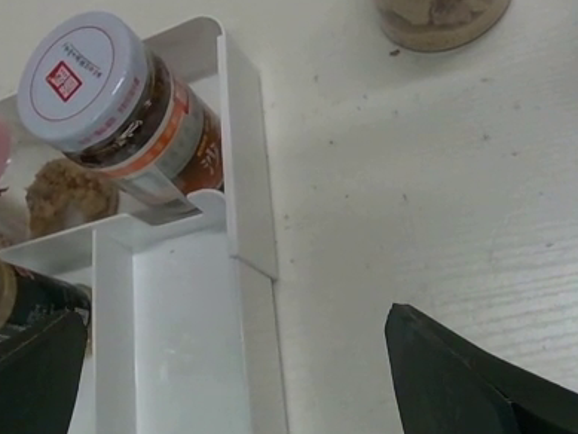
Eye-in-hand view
For the white printed lid near (83,78), is its width over 0.032 m? Answer yes or no.
=> yes
Give me the depth of the white printed lid near (83,78). (Unit: meters)
=> 0.239 m
